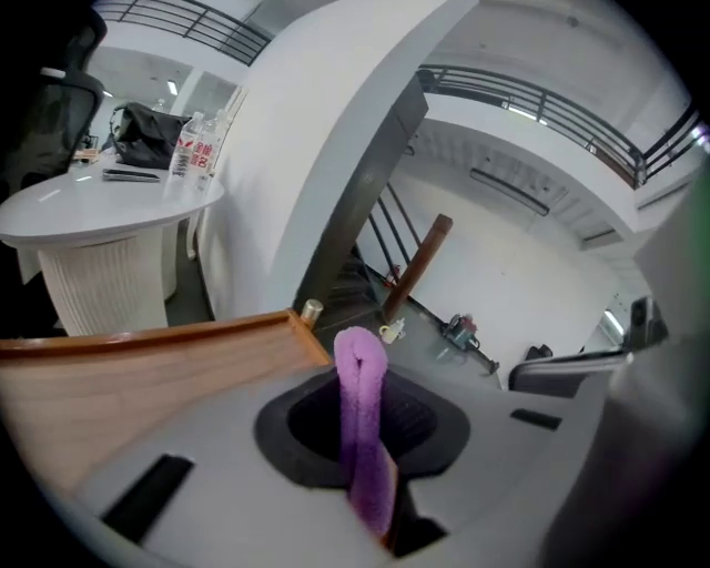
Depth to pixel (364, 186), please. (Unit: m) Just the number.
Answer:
0.39
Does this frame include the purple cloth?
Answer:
Yep
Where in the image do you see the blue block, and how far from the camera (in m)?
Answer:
Not in the image
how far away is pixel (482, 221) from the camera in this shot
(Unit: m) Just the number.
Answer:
2.04
